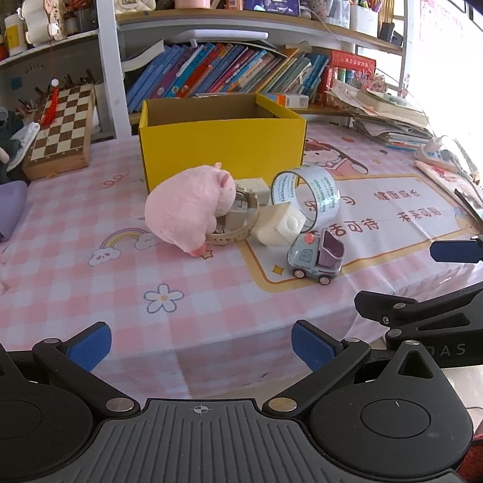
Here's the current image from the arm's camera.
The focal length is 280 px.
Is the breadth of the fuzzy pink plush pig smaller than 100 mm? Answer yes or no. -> Yes.
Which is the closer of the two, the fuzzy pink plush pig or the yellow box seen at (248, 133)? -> The fuzzy pink plush pig.
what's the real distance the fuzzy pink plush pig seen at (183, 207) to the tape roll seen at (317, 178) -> 158 mm.
